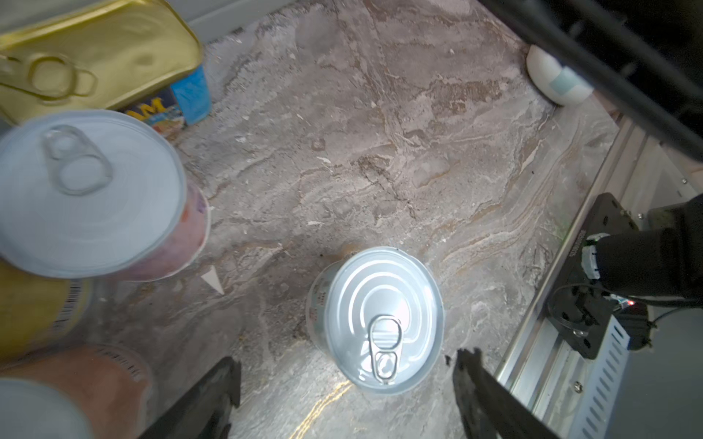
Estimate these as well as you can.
> Is the spot at <339, 391> more than 40cm from where the picture was taken? Write 1 for yes and 0 for no.
0
> What's the depth to the silver-top can seen at <380, 319>?
13.9cm
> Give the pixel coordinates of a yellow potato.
There isn't a yellow potato in this view.
